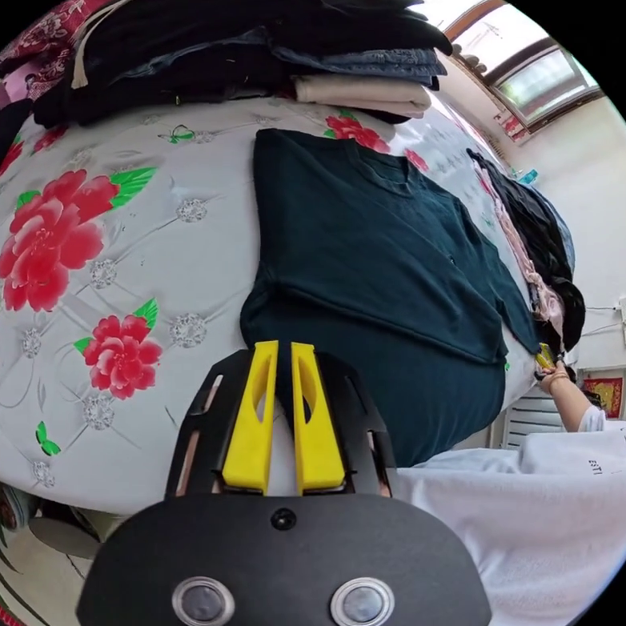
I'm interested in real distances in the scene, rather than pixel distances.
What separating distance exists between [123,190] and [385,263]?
307 mm

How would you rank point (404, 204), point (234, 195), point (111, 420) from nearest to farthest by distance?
1. point (111, 420)
2. point (234, 195)
3. point (404, 204)

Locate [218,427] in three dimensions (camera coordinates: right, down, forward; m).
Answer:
(-0.032, 0.039, 0.066)

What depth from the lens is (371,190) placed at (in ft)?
0.980

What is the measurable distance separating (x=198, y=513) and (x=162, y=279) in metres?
0.190

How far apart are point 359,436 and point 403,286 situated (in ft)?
0.742

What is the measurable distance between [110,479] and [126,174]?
315 mm

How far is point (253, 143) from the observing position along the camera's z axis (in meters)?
0.251

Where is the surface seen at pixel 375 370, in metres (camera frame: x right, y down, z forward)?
(0.066, 0.057, 0.223)

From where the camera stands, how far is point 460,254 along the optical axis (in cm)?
34.0

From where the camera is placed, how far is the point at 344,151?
0.301 m

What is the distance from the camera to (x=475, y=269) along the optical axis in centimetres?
34.2

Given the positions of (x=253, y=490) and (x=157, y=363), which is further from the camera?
(x=157, y=363)

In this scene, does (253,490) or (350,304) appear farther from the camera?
(350,304)

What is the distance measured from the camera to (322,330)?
20.8cm

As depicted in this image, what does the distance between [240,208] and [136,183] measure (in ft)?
0.411

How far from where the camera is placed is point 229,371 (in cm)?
9.2

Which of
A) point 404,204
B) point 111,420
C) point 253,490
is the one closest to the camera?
point 253,490

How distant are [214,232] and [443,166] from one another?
0.603m

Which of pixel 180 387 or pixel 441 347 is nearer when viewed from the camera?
pixel 180 387

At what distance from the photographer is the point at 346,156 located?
0.299 meters

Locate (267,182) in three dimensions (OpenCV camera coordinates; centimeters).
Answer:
(-4.5, -14.1, 22.0)

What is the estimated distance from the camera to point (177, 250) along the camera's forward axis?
0.599ft
